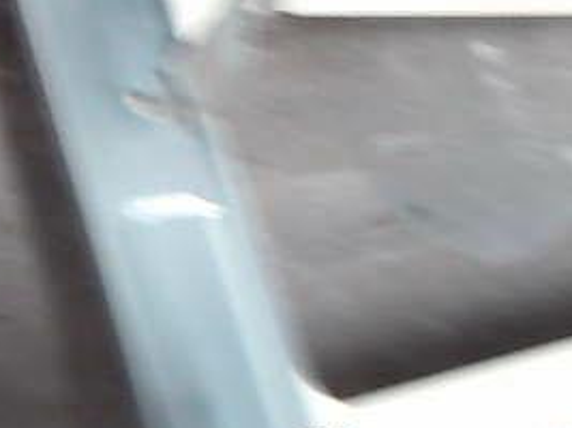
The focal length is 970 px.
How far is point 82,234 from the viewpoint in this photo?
224 millimetres

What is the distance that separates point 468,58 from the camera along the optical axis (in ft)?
1.019

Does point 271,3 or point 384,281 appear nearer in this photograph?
point 271,3

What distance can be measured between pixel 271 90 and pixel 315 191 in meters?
0.031

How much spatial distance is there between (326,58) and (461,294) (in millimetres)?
78

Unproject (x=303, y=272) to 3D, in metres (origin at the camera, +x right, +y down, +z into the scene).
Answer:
(0.004, 0.015, 0.247)

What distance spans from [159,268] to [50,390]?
0.163 ft

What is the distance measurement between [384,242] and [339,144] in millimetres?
31

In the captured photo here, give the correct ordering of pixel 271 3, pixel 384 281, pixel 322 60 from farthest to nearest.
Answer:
1. pixel 322 60
2. pixel 384 281
3. pixel 271 3

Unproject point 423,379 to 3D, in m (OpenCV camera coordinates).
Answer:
(0.036, 0.043, 0.250)

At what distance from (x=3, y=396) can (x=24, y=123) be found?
0.066m

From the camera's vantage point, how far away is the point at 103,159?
182mm

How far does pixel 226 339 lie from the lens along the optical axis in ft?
0.573

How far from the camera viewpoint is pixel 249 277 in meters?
0.182

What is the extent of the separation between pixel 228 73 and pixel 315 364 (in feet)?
0.271

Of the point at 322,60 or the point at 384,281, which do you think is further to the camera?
the point at 322,60

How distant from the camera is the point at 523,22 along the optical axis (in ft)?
1.089

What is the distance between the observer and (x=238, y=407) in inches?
6.68

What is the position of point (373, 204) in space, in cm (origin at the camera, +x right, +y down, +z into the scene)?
(2.4, -0.3, 26.8)

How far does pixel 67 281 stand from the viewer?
21.9cm

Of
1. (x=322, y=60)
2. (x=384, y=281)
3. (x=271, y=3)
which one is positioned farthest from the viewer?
(x=322, y=60)

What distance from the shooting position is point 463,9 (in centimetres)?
25.9
